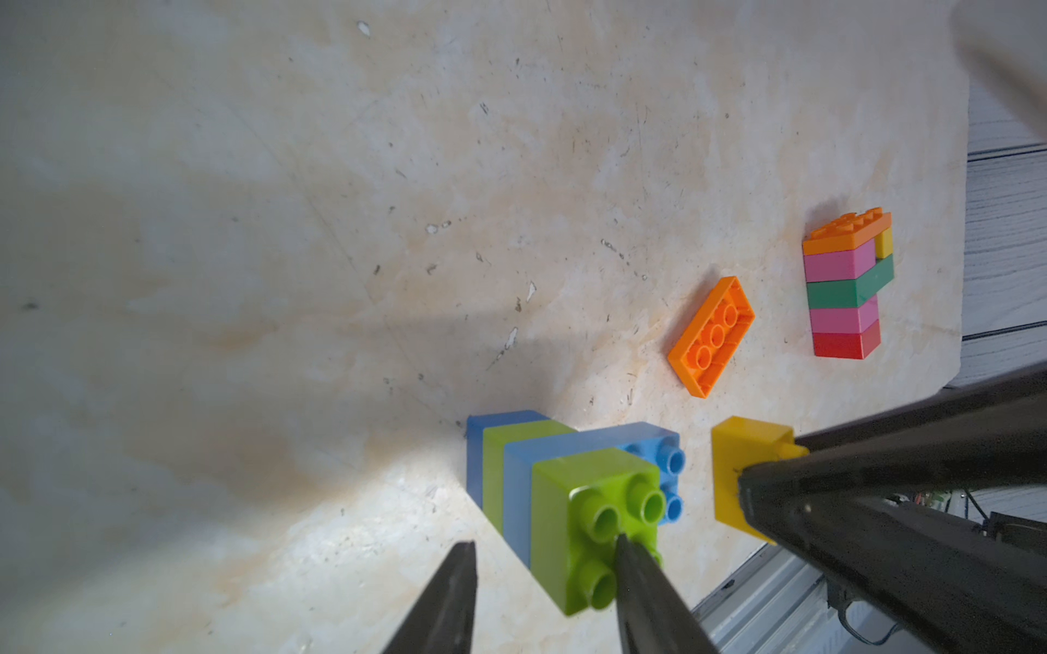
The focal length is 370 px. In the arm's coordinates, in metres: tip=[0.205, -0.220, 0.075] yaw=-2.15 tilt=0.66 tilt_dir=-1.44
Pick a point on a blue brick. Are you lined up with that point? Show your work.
Blue brick: at (477, 423)
Where the gripper would land, going straight down: (536, 554)
Offset right in the image ≈ 0.006 m, after correcting for the viewing angle (in raw pixels, the point is left of the landing spot)
Offset up in the image ≈ 0.020 m
Image right, in the arm's axes = (cos(yaw), sin(yaw)) = (cos(-2.15), sin(-2.15)) = (-0.547, -0.837)
Image up, in the arm's axes = (-sin(yaw), cos(yaw)) = (0.837, -0.547)
Move = offset right × image right + offset up × image up = 0.006 × (-0.547, -0.837) + 0.020 × (0.837, -0.547) = (0.013, -0.016) m
New position = tip + move = (0.205, -0.220) + (0.013, -0.016) = (0.218, -0.236) m
Distance to move = √(0.013² + (-0.016)²) = 0.021 m
Lined up (within 0.02 m)? 0.021 ≥ 0.02, so no
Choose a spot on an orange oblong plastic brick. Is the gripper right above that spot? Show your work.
Orange oblong plastic brick: at (703, 350)
Where the gripper would land, going straight down: (536, 554)
Offset right in the image ≈ 0.141 m
Offset up in the image ≈ 0.042 m
Image right, in the arm's axes = (cos(yaw), sin(yaw)) = (cos(-2.15), sin(-2.15)) = (-0.547, -0.837)
Image up, in the arm's axes = (-sin(yaw), cos(yaw)) = (0.837, -0.547)
Move = offset right × image right + offset up × image up = 0.141 × (-0.547, -0.837) + 0.042 × (0.837, -0.547) = (-0.042, -0.141) m
New position = tip + move = (0.205, -0.220) + (-0.042, -0.141) = (0.163, -0.361) m
Distance to move = √((-0.042)² + (-0.141)²) = 0.147 m
Lined up (within 0.02 m)? 0.147 ≥ 0.02, so no
